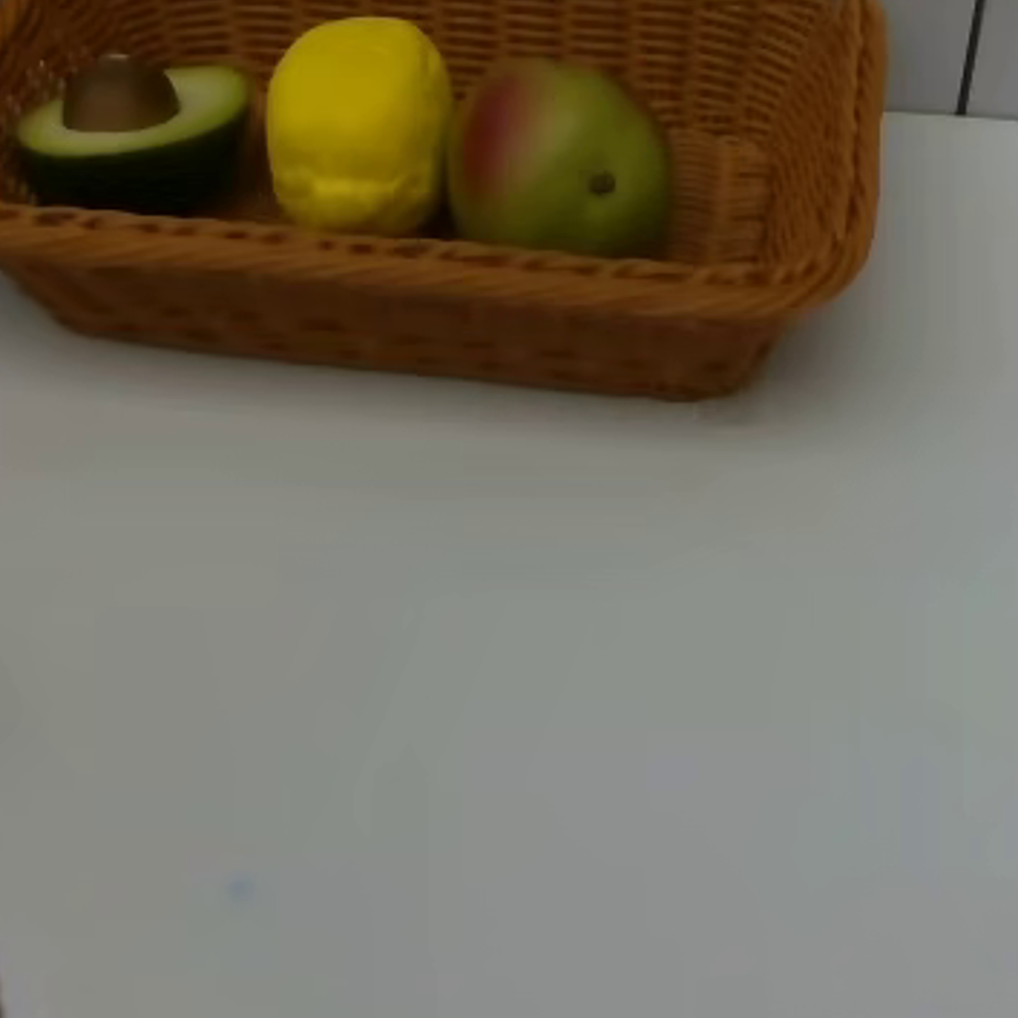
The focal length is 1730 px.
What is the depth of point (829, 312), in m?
0.567
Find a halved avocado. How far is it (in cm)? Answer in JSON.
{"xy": [171, 165], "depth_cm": 54.3}
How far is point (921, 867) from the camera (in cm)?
41.4
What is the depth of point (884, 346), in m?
0.555
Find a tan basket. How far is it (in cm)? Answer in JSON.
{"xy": [751, 56], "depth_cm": 60.3}
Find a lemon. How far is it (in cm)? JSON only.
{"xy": [363, 84], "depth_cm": 51.8}
